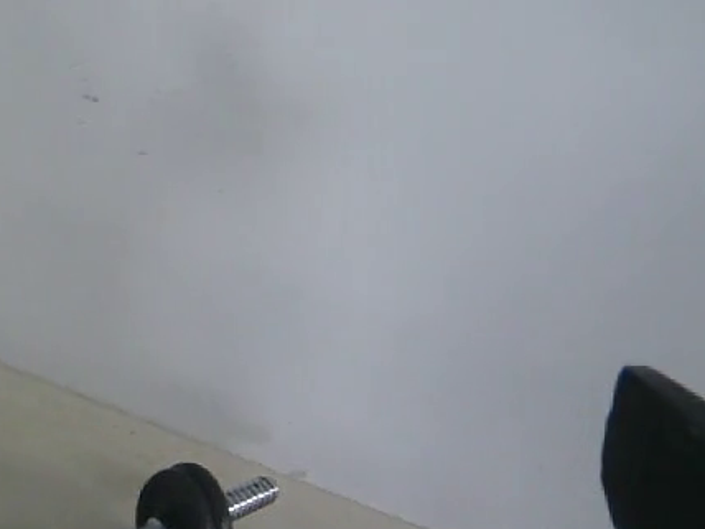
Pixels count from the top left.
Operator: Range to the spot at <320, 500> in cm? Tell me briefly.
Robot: Roughly 80.3 cm.
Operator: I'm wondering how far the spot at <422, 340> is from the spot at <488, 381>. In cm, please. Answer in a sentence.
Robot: I get 6.6 cm.
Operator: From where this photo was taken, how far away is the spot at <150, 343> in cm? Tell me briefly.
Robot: 83.3 cm.
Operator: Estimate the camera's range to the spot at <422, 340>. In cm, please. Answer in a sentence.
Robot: It's about 73.2 cm away.
